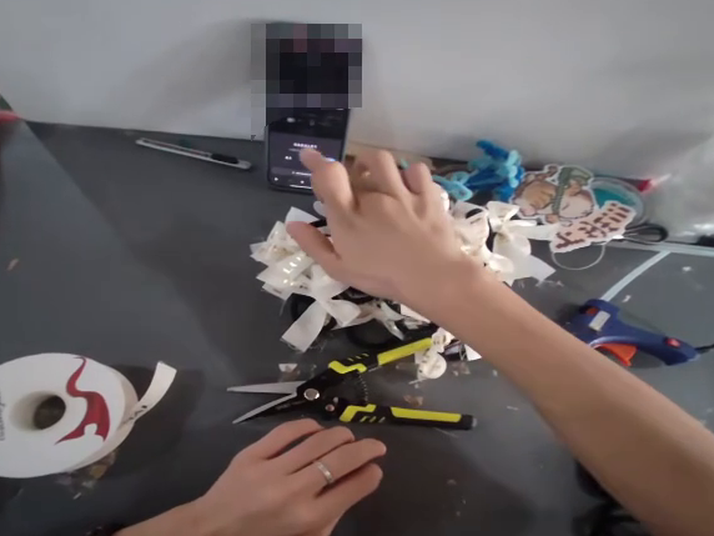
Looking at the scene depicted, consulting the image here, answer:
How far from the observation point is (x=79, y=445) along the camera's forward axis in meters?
0.236

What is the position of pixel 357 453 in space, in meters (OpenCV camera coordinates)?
(0.001, 0.158, 0.227)

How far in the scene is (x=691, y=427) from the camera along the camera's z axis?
20.0 cm

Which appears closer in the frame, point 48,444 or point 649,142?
point 48,444

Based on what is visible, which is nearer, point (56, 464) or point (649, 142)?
point (56, 464)

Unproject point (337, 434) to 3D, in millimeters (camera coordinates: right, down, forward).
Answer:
(-13, 149, 243)

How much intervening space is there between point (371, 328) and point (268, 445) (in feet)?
0.549

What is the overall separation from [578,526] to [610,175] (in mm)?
471

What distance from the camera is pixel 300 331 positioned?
0.336m

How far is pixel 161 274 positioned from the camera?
0.374m

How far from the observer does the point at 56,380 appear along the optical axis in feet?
0.862

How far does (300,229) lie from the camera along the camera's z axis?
31.6 centimetres

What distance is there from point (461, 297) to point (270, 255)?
0.186 metres

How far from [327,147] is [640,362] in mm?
401

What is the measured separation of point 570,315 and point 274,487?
34.1cm

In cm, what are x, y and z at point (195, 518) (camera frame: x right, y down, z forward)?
(-10.4, 21.1, 20.7)

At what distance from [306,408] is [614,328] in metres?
0.302

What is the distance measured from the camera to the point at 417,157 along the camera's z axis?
509mm

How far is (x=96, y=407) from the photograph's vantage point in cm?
25.4

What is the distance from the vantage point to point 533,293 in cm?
41.7
